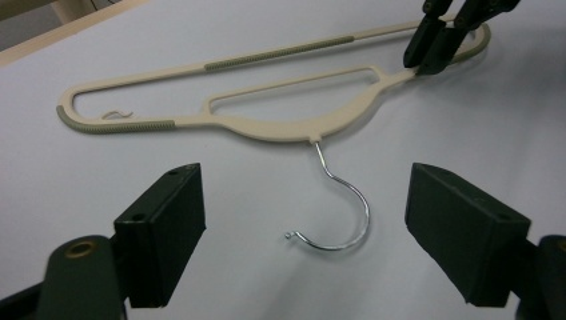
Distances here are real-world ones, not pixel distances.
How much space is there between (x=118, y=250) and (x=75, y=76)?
0.969 feet

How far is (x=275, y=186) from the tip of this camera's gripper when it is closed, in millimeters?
85

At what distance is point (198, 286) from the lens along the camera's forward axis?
0.157m

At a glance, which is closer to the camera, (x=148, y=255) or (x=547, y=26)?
(x=148, y=255)

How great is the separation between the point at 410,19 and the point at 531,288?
34.8 cm

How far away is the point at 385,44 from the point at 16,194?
341mm

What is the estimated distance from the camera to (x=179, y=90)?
0.266 meters

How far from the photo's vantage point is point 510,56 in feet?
0.932

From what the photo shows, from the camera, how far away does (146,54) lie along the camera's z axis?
0.309m

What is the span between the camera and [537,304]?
61mm

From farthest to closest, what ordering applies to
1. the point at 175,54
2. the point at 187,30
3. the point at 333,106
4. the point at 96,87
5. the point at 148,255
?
1. the point at 187,30
2. the point at 175,54
3. the point at 96,87
4. the point at 333,106
5. the point at 148,255

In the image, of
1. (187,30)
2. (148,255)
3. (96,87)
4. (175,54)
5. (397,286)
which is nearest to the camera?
(148,255)

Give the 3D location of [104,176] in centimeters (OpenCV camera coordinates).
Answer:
(-12.7, 1.2, 20.6)

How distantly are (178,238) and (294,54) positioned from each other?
0.837ft

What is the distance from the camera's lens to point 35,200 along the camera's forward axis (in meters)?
0.195

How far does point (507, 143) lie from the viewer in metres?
0.215

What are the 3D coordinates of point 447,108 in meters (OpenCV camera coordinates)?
(0.137, -0.043, 0.239)

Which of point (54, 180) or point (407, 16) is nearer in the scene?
point (54, 180)

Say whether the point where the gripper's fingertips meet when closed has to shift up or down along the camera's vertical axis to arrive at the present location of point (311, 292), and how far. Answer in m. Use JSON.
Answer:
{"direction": "down", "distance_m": 0.063}

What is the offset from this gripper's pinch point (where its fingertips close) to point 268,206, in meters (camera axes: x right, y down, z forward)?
(-0.019, 0.022, 0.073)

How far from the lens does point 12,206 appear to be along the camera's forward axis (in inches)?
7.59

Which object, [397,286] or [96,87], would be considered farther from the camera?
[96,87]

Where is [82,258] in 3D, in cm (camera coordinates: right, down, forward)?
(-4.2, 2.0, 6.0)

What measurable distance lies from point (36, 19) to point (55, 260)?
237.8 centimetres

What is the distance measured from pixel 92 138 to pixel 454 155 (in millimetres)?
278

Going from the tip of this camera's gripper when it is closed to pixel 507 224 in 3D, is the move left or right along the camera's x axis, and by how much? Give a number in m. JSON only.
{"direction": "right", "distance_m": 0.042}

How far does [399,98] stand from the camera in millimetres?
249
